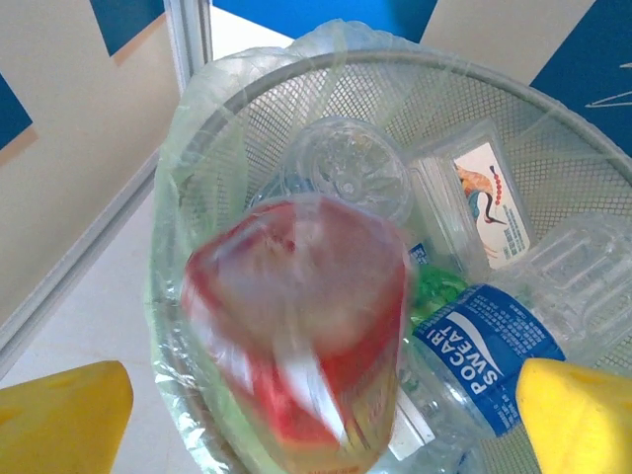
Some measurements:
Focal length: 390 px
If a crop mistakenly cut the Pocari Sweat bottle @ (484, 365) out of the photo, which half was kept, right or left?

Left

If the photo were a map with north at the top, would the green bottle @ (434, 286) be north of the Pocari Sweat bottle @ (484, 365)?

Yes

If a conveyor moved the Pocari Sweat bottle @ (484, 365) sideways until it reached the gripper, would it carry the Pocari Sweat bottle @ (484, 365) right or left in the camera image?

Left

